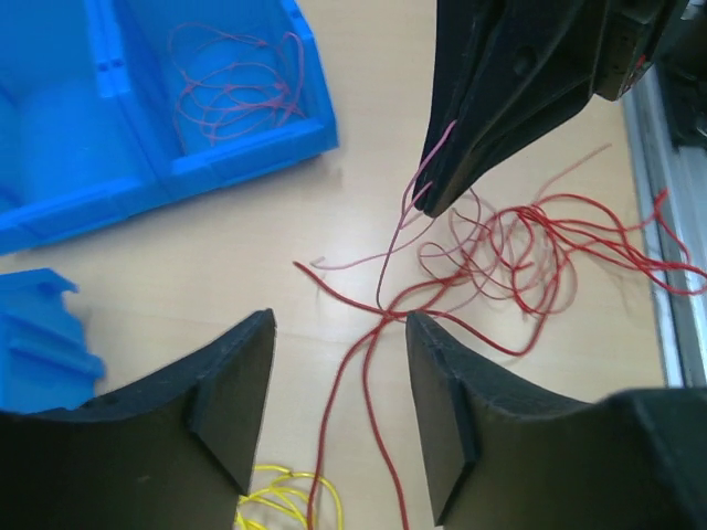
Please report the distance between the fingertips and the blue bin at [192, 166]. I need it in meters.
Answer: 0.253 meters
